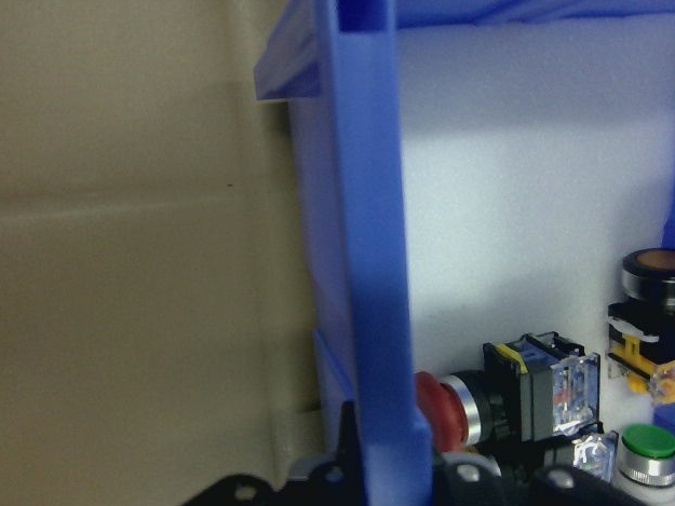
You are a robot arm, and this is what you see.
Prompt: distance from the spot at pixel (269, 319) to the spot at pixel (545, 387)? (in mm)
Response: About 135 millimetres

Prompt: What's the depth to the spot at pixel (164, 431)? (in mm)
Response: About 257 millimetres

Prompt: Now find how far the spot at pixel (299, 229) is from the spot at pixel (502, 451). (in mm)
Response: About 140 millimetres

Prompt: How far from the camera would you say the spot at pixel (269, 319) is? (in mm)
Response: About 259 millimetres

Prompt: Let me know the depth of the spot at pixel (137, 418). (in mm)
Response: About 253 millimetres

